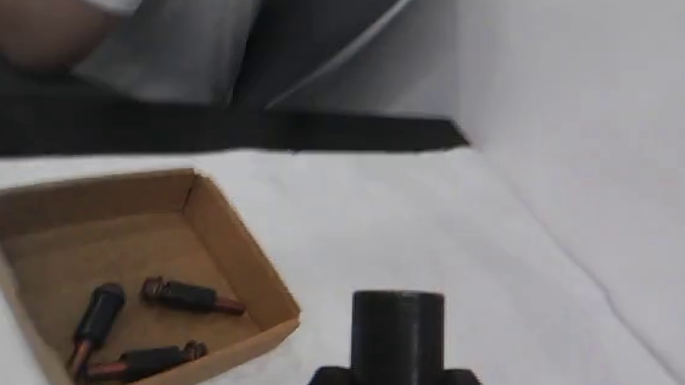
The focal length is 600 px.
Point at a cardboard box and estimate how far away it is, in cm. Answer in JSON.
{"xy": [240, 235], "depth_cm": 46.4}
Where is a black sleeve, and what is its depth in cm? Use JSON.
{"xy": [397, 334], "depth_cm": 10.4}
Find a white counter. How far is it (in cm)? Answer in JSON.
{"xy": [506, 290], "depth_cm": 69.7}
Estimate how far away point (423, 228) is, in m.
0.692
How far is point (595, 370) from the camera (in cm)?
68.5
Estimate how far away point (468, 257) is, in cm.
70.0
